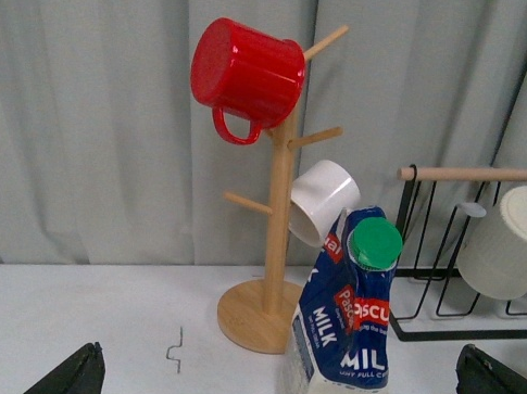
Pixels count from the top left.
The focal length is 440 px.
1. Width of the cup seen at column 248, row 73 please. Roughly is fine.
In reality, the cup seen at column 248, row 73 is 9 cm wide.
